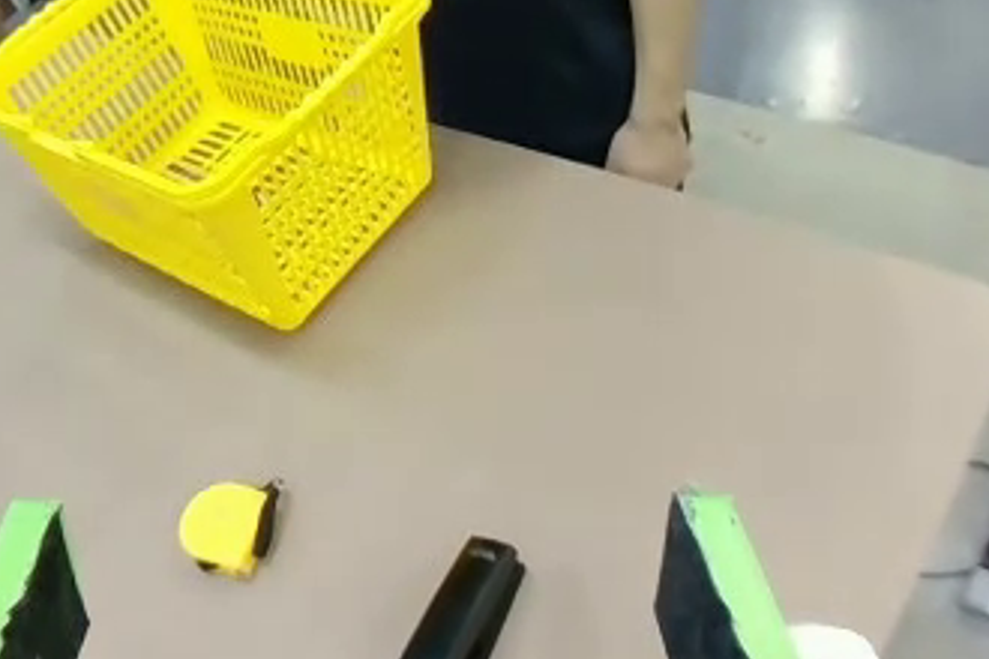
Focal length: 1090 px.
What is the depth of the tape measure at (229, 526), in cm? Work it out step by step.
Physical span ≈ 6.4 cm
Edges: (229, 483), (229, 576)
Apparent span = 576 − 483 = 93 px
Distance = focal length × physical span / apparent span = 1090 × 6.4 / 93 = 75.0 cm
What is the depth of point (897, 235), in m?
1.687
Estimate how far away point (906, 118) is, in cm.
191.5
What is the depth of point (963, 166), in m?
1.729
